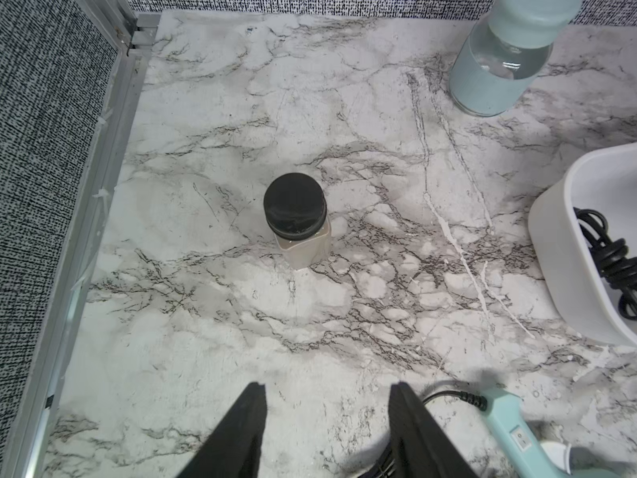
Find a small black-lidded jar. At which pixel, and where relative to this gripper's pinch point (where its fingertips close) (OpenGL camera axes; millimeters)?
(299, 220), offset (-14, 64, -82)

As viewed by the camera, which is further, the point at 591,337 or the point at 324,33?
the point at 324,33

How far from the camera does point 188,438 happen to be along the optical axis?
237 mm

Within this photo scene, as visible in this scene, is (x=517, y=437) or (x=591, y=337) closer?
(x=517, y=437)

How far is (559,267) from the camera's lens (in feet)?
0.755

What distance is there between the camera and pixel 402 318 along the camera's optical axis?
258 millimetres

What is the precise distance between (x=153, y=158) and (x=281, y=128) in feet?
0.487

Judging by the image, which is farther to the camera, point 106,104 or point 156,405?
point 106,104

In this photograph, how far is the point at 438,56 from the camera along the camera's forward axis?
335 mm

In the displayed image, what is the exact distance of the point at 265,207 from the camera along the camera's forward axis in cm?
17.9

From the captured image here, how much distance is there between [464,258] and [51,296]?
0.469m

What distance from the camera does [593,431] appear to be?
230 millimetres

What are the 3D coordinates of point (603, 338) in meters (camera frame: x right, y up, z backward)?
(0.241, -0.079, -0.219)

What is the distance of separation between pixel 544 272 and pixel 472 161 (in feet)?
0.421

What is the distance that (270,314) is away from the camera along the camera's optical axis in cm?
26.2

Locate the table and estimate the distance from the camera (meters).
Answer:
[221, 124], 0.318 meters

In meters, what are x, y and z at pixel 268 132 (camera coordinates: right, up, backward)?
(-0.057, 0.116, -0.314)

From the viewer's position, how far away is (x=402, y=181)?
0.294 metres

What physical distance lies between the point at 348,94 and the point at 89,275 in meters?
0.340
